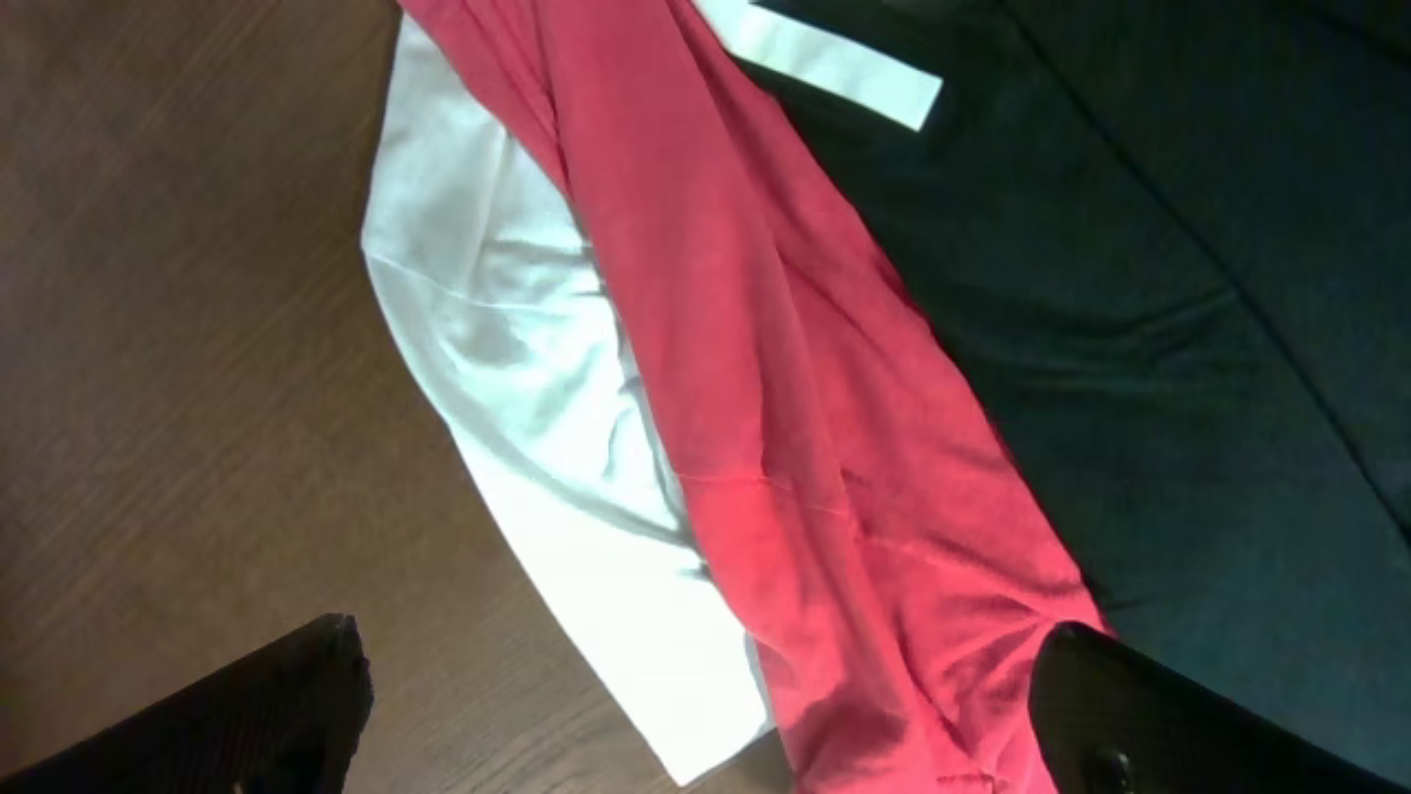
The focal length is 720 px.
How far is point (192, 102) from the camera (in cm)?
24.3
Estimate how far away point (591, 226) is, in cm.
22.2
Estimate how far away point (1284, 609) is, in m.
0.210
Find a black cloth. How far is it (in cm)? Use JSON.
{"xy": [1134, 210], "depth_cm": 19.8}
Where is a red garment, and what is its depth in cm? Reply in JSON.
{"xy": [894, 572], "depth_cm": 22.6}
